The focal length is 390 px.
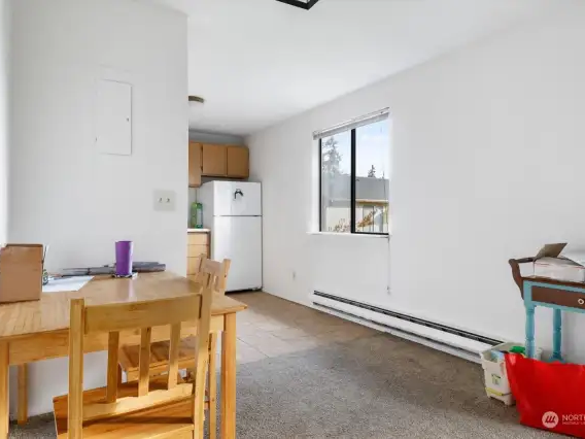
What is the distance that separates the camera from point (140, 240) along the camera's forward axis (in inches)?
94.9

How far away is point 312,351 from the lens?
10.3 ft

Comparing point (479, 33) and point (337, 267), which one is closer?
point (479, 33)

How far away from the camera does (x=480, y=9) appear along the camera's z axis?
8.03 feet

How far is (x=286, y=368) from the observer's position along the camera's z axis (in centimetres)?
280

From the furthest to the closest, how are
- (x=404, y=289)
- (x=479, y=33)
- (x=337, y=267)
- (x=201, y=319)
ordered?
(x=337, y=267) > (x=404, y=289) > (x=479, y=33) > (x=201, y=319)

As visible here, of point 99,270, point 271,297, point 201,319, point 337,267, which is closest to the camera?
point 201,319

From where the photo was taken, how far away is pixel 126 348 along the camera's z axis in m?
1.82

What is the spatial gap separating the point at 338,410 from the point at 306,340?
50.2 inches

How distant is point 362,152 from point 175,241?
2.42 meters

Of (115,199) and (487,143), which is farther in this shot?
(487,143)

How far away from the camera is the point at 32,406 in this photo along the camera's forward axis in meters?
2.08

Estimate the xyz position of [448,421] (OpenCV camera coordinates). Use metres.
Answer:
(0.83, 1.08, 2.06)

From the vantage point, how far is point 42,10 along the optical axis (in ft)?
7.12

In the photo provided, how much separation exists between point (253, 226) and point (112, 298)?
13.4 feet

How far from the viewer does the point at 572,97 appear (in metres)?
2.37

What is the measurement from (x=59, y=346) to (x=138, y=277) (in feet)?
2.72

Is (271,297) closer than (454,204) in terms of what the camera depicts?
No

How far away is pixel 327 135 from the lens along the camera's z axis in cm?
451

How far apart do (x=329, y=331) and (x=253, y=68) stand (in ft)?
8.28

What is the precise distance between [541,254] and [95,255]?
261 centimetres

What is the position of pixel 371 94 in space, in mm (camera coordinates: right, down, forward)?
(781, -1240, 3830)

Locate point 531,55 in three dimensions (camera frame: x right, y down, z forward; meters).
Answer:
(1.60, -1.09, 2.57)
